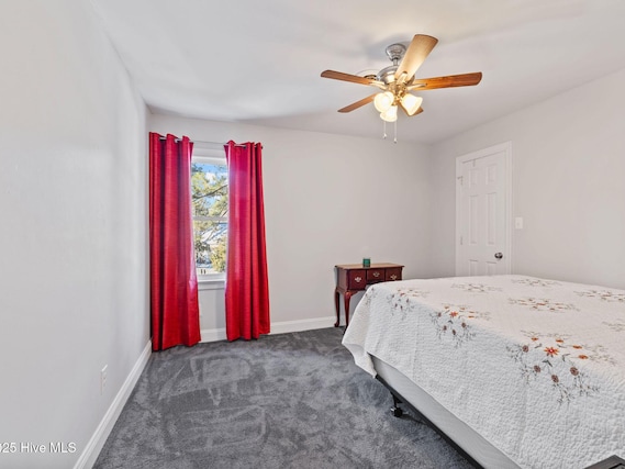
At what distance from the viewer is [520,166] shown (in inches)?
120

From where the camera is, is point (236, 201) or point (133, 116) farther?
point (236, 201)

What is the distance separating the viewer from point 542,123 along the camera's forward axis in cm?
283

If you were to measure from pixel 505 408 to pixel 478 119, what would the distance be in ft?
9.96

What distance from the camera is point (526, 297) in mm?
1819

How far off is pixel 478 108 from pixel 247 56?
2.18 m

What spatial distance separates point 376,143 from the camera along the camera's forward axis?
13.5ft

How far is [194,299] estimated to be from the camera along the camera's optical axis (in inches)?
130

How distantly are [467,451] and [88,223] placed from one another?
6.67 feet

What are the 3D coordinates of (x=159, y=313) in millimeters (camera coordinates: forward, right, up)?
(3237, -1478, -770)

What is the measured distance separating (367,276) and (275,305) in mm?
1100

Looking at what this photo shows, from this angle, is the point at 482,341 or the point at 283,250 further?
the point at 283,250

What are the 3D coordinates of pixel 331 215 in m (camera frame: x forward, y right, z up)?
(3.93, 0.23, 0.22)

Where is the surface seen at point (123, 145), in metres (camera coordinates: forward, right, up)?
(2.31, -1.30, 0.61)

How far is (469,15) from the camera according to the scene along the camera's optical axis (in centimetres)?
174

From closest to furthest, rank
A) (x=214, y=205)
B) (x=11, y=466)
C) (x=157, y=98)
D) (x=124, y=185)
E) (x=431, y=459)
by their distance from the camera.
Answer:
(x=11, y=466) → (x=431, y=459) → (x=124, y=185) → (x=157, y=98) → (x=214, y=205)

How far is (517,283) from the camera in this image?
2.27m

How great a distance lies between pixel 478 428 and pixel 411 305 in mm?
664

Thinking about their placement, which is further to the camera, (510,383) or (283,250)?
(283,250)

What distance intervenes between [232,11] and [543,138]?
8.99 feet

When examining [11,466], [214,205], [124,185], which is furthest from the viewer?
[214,205]

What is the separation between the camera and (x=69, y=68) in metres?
1.43

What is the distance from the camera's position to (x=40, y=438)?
3.77ft
